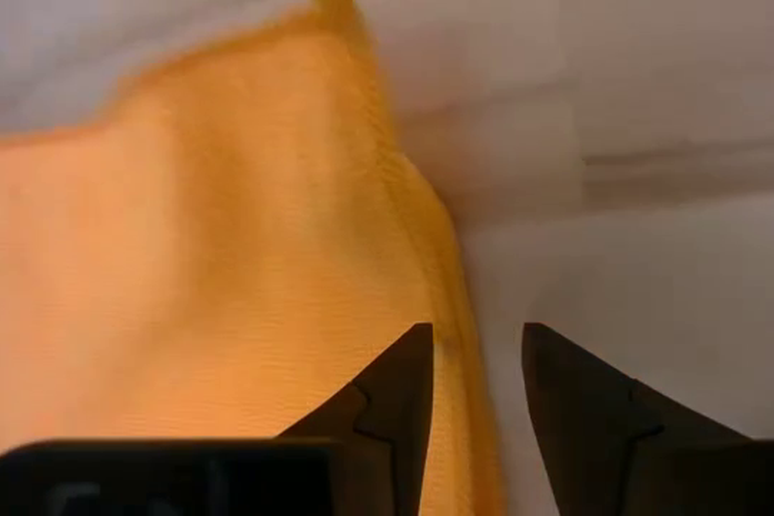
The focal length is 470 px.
The orange cloth at (222,255), left of the hand or right of it? Answer in a sentence. Answer: Aligning the TCP with the orange cloth at (222,255) requires a shift to the left.
on the wrist cam picture how far up or down is the orange cloth at (222,255) from where the fingers aim
I need it in m. Answer in a sentence. Answer: The TCP, moving up or down in the tool frame to center on the orange cloth at (222,255), needs to go 0.009 m up.
tcp to the orange cloth at (222,255) along the approach axis, how far
I need it in m. Answer in a sentence. Answer: The approach-axis offset between the TCP and the orange cloth at (222,255) is 0.031 m.
